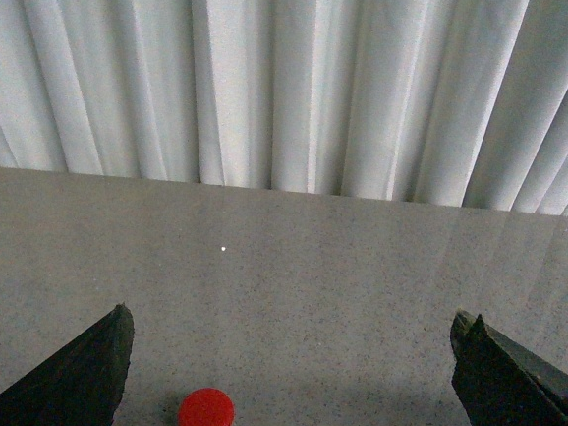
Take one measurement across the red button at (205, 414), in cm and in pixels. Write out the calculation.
Actual size ~ 3.6 cm
Endpoints: (181, 407), (231, 423)
Size in pixels = sqrt((231 - 181)**2 + (423 - 407)**2) = 52 px
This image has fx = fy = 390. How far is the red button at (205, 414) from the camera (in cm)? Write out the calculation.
Depth = focal length * actual size / size in pixels = 390 * 3.6 / 52 = 27.0 cm
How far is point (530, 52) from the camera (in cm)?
54.7
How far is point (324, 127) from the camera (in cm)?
67.4
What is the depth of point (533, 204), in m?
0.66
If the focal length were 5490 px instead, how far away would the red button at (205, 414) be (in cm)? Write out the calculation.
Depth = focal length * actual size / size in pixels = 5490 * 3.6 / 52 = 380.1 cm
